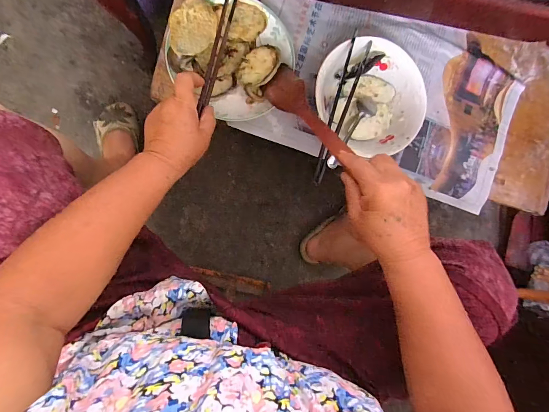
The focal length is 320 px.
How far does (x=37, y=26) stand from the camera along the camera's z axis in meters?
0.724

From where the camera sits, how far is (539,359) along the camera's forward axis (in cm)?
72.5

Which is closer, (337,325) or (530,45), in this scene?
(337,325)

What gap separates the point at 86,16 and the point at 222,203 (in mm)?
545

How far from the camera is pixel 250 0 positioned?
511 mm

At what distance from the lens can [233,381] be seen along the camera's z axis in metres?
0.237

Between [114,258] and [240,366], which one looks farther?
[114,258]

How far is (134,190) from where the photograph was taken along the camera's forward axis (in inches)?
13.94

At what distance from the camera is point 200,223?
794mm

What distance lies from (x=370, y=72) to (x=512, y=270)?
27.59 inches

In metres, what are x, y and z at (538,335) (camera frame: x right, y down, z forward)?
(0.575, 0.282, 0.723)

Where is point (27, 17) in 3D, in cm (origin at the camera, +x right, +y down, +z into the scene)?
(-56.9, -43.4, 71.9)

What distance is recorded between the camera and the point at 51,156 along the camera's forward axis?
14.13 inches

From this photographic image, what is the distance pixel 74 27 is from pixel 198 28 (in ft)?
1.535

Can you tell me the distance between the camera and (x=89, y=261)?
320mm

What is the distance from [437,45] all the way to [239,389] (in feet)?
2.159

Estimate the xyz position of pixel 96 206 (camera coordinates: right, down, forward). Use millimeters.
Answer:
(-183, 0, 329)

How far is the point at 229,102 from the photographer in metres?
0.522

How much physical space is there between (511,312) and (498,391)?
0.128m

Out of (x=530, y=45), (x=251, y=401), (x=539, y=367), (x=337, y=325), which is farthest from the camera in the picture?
(x=539, y=367)

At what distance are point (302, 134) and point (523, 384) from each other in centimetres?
76.7

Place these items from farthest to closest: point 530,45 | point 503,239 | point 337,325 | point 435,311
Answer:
point 503,239
point 530,45
point 337,325
point 435,311
